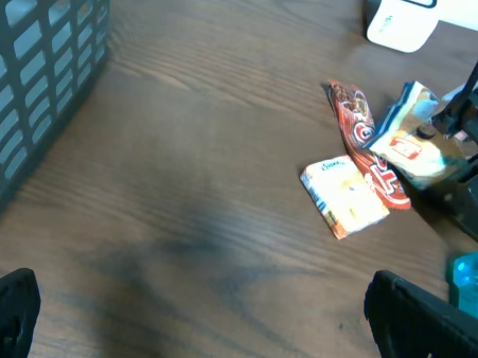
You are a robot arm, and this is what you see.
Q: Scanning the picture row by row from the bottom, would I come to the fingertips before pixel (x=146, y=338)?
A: No.
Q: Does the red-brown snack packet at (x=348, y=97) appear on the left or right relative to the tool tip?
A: For the red-brown snack packet at (x=348, y=97), it's right.
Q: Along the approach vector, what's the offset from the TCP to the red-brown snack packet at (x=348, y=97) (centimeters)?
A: 34.2 cm forward.
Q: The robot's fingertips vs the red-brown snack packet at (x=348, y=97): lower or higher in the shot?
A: In the shot, the robot's fingertips appear lower than the red-brown snack packet at (x=348, y=97).
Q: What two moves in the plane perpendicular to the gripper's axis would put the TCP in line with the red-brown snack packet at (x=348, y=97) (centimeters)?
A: The gripper should go 18.0 cm right and 3.5 cm down.
